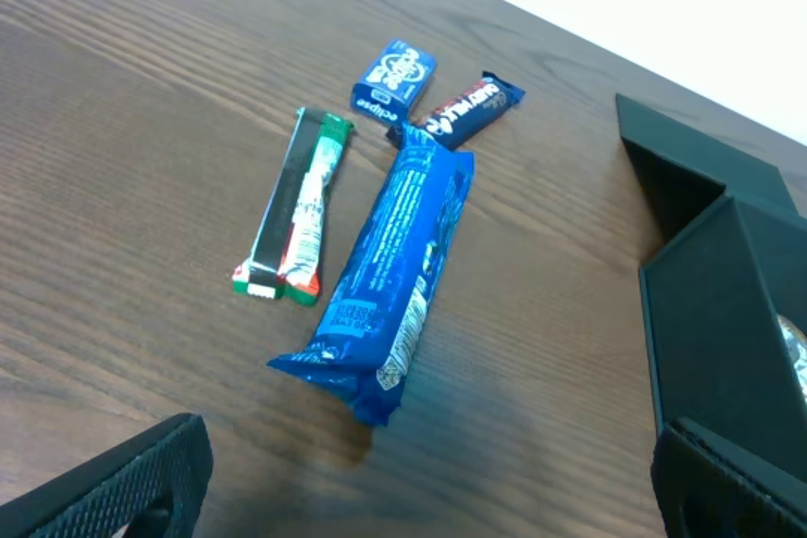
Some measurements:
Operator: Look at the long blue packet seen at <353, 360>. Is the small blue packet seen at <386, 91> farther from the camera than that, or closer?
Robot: farther
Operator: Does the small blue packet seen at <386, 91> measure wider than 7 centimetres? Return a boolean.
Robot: false
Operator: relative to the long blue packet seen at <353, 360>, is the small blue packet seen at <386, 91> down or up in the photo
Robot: up
